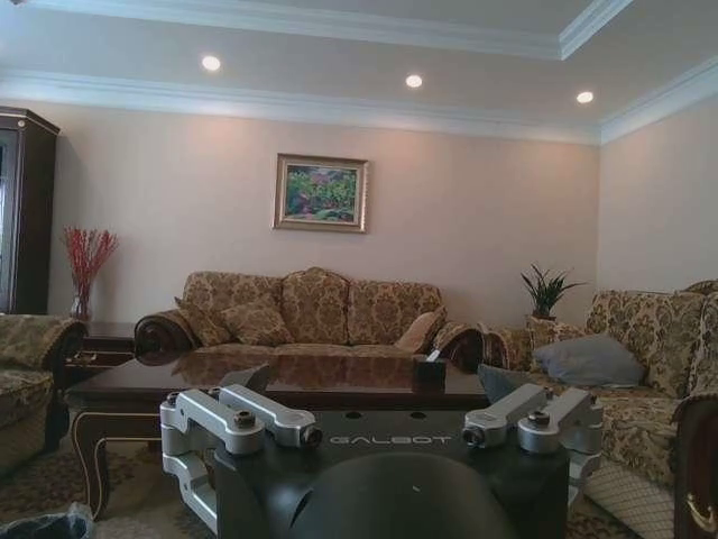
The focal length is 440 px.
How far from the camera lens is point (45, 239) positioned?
3441 mm

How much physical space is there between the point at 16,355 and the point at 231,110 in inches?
97.78

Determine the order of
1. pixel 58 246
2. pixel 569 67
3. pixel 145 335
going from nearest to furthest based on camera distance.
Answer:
pixel 145 335 < pixel 569 67 < pixel 58 246

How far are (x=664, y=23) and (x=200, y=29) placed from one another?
281.5 cm

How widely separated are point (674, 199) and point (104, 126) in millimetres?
4494

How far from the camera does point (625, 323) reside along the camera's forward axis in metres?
2.495

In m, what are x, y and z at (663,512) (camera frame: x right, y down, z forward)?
(1.073, 0.828, 1.499)

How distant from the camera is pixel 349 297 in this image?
11.522 ft

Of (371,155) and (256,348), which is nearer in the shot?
(256,348)

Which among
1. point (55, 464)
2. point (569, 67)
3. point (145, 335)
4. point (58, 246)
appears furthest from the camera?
point (58, 246)

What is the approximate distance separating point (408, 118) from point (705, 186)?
2.250 meters

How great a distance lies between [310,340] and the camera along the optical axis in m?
3.377

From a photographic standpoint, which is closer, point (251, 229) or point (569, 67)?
point (569, 67)

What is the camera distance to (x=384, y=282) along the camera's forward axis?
3.564 metres

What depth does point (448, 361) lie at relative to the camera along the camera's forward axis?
2.660 m

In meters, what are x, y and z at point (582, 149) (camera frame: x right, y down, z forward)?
(2.133, -1.139, 4.034)

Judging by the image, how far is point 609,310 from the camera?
2647mm

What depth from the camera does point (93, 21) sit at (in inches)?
108.41

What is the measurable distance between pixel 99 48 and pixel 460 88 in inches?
105.91

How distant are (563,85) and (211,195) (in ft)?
9.660

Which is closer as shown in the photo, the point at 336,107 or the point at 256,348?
the point at 256,348

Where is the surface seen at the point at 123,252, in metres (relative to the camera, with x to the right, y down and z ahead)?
(-1.878, -0.169, 3.586)

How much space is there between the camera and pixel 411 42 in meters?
2.846
